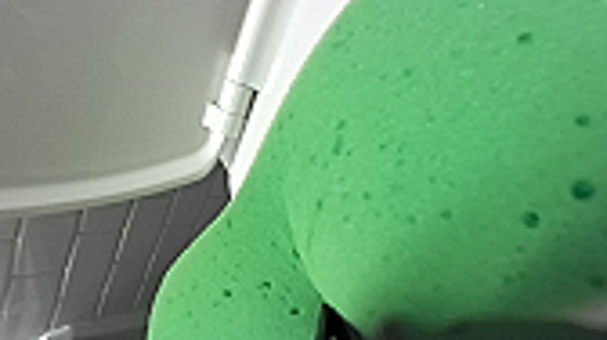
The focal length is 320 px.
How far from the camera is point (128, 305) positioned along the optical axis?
2.345 feet

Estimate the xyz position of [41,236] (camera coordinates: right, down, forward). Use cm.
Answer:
(-41.7, 10.5, 51.6)

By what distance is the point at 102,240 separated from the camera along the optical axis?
0.591 metres

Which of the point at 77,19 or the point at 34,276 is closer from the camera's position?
the point at 77,19

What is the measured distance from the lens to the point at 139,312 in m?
0.747

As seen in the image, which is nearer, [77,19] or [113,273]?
[77,19]

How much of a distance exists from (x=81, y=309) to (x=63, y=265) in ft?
0.432

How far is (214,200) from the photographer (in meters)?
0.719

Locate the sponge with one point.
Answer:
[435,164]

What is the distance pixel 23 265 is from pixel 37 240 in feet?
0.175

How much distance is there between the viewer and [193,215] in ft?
2.302

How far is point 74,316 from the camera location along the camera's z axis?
637 mm

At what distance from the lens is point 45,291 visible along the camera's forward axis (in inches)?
22.39

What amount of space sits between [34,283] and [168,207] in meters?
0.252

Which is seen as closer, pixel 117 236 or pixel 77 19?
pixel 77 19

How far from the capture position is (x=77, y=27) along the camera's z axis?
9.18 inches

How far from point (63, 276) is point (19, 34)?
511mm

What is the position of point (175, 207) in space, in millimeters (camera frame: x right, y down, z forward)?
(-250, 73, 660)
